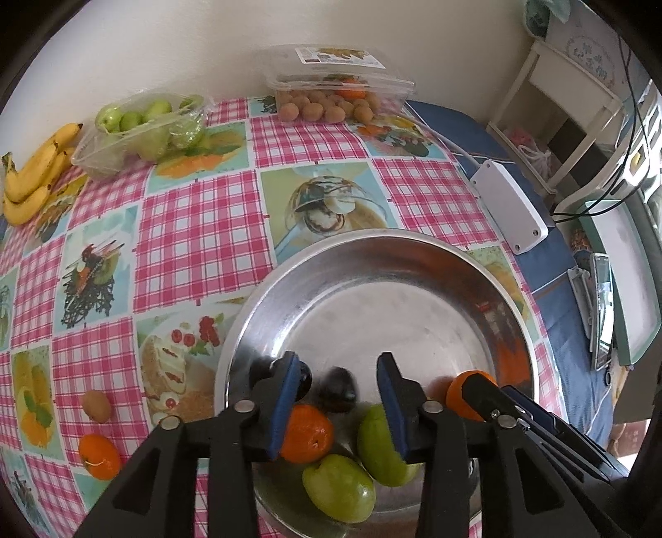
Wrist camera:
* **camera depth of the bowl at [372, 244]:** 17.8 cm
* **the point at [331, 126] depth estimate:** 27.9 cm
* **the dark plum at [337, 389] distance from lens:** 14.4 cm
* **camera distance difference the point at [448, 117] vs the point at [358, 407]:** 20.3 cm
* **the dark plum at [337, 389] → the point at [358, 407] length:** 3.0 cm
